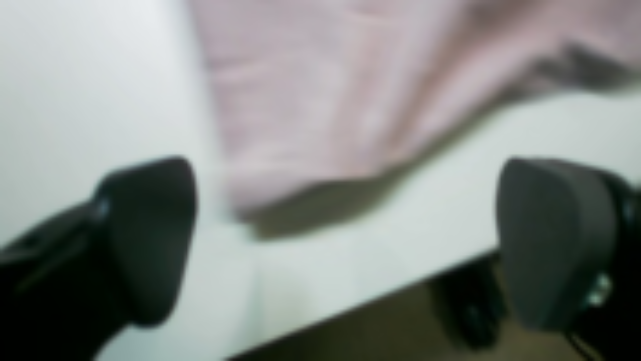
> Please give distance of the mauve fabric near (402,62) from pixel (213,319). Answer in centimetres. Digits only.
15.1
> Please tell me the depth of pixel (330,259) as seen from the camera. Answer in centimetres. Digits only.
19.5
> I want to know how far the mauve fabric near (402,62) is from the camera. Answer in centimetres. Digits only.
19.4
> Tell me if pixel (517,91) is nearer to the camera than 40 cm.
Yes.
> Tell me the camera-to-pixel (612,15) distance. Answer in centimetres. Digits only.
19.9
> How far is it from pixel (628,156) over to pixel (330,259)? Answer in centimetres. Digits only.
16.3
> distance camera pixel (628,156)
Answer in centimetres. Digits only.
20.1
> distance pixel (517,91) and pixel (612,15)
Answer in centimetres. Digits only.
6.3
